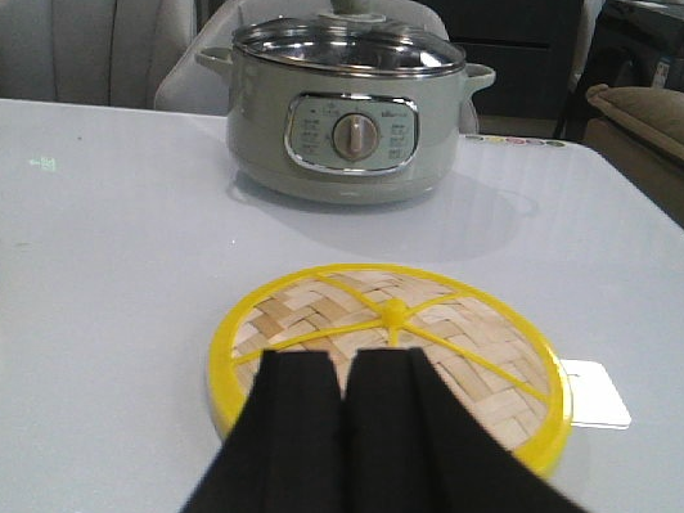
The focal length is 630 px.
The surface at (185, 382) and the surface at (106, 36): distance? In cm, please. 126.6 centimetres
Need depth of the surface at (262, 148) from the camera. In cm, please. 59.0 centimetres
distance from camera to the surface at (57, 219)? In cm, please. 55.6 centimetres
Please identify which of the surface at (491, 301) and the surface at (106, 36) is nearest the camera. the surface at (491, 301)
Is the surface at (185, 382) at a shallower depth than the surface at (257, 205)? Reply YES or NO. YES
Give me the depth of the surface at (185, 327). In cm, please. 43.3 centimetres
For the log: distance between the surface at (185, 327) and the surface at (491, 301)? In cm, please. 21.5 centimetres
